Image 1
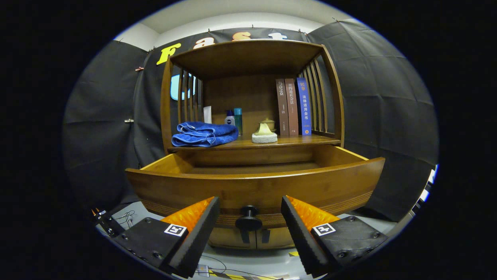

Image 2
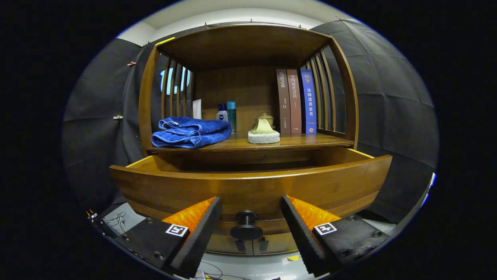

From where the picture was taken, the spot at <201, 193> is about 14 cm away.
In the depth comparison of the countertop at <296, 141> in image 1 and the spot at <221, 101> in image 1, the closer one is the countertop at <296, 141> in image 1.
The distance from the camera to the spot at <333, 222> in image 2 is 6 cm.
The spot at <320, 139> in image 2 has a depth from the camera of 31 cm.
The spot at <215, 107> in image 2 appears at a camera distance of 58 cm.
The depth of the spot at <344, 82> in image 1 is 71 cm.
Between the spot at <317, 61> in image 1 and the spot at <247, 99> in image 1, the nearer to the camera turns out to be the spot at <317, 61> in image 1.
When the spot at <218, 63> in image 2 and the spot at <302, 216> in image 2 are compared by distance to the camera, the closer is the spot at <302, 216> in image 2.
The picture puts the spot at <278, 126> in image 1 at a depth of 62 cm.
